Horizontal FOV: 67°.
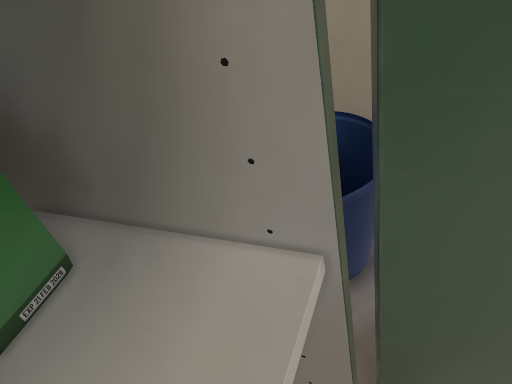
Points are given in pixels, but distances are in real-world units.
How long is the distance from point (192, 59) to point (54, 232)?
244mm

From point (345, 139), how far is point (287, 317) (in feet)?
1.967

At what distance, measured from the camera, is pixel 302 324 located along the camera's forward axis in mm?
238

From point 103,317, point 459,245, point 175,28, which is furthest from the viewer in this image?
point 103,317

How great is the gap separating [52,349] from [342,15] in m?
0.737

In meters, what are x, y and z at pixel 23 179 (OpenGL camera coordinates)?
(-0.217, 0.012, -0.359)

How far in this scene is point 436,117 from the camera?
186 millimetres

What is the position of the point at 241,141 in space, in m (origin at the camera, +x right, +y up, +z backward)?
(-0.009, 0.030, -0.230)

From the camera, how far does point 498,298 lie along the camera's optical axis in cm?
27.8

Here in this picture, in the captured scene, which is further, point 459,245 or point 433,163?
point 459,245

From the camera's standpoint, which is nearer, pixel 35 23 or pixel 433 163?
pixel 433 163

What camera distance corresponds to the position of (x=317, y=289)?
0.873ft

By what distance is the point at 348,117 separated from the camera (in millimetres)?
763

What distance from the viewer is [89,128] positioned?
273 mm

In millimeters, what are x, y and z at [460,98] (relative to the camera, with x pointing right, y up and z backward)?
(95, 43, -179)

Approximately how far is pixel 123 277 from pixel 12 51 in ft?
0.569

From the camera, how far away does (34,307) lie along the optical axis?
28.6 cm

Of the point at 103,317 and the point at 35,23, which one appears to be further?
the point at 103,317

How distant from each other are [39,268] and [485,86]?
0.307 m

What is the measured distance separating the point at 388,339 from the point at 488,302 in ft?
0.276

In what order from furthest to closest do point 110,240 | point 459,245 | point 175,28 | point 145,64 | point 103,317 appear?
1. point 110,240
2. point 103,317
3. point 459,245
4. point 145,64
5. point 175,28

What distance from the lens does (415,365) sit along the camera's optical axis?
13.85 inches

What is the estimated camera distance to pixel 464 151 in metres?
0.198
